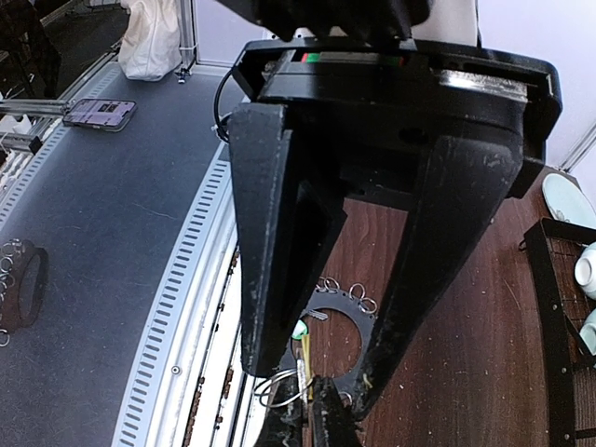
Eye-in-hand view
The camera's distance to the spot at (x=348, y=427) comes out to 0.063 m.
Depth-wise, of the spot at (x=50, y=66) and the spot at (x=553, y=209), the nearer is the spot at (x=553, y=209).
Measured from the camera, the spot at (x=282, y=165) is 0.078 m away.
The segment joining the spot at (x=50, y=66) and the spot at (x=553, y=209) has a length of 2.491 m.
